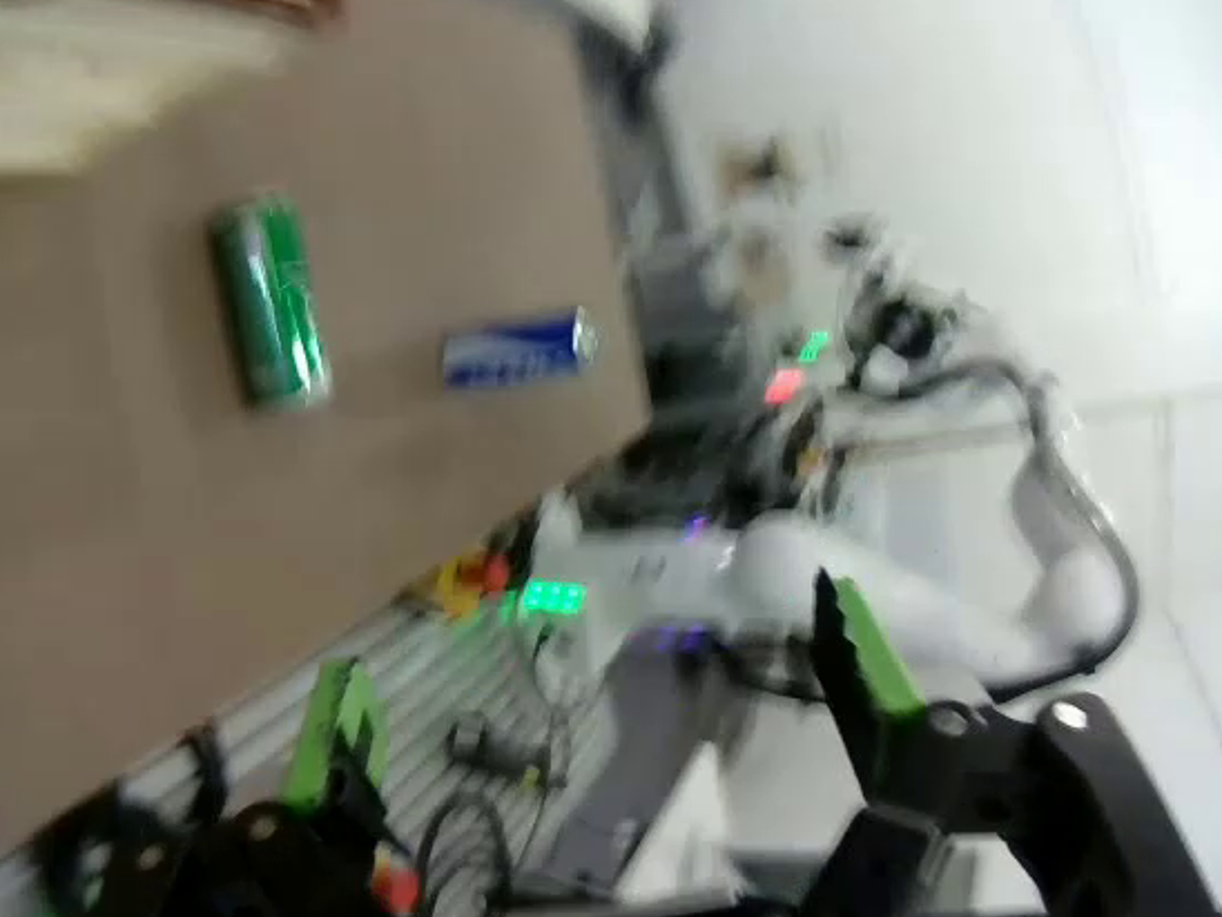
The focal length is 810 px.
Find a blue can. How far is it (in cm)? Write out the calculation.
Pixel: (520, 351)
Endpoints: (441, 367), (597, 338)
Span in pixels = sqrt((597 - 441)**2 + (367 - 338)**2) = 159 px
True span ~ 13.9 cm
Depth = focal length * true span / span in pixels = 810 * 13.9 / 159 = 70.8 cm
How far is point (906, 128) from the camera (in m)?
3.556
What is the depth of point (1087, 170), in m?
3.125
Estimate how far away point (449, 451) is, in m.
0.689
